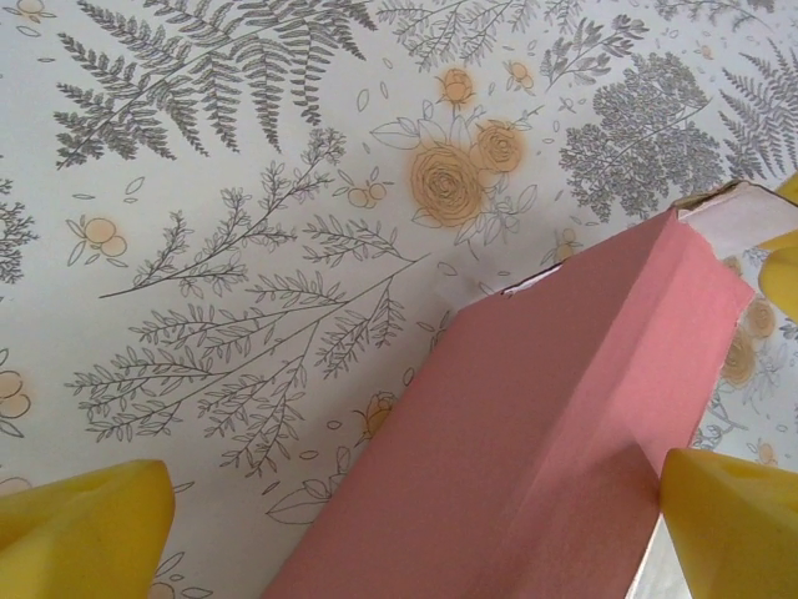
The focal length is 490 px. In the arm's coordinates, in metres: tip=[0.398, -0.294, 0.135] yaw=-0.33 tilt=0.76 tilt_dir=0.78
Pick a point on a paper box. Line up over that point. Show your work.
Paper box: pixel (505, 481)
Where the gripper would land: (300, 441)
Offset right in the image ≈ 0.014 m
Offset up in the image ≈ 0.000 m
Image right, in the arm's axes = (cos(yaw), sin(yaw)) = (cos(-0.33), sin(-0.33)) = (0.946, -0.324)
Image up, in the arm's axes = (-sin(yaw), cos(yaw)) = (0.324, 0.946)
Move = offset right × image right + offset up × image up = 0.014 × (0.946, -0.324) + 0.000 × (0.324, 0.946) = (0.013, -0.005) m
New position = tip + move = (0.398, -0.294) + (0.013, -0.005) = (0.411, -0.299) m
Length of the move = √(0.013² + (-0.005)²) = 0.014 m
Lined up to begin with (within 0.02 m)? 0.014 < 0.02, so yes
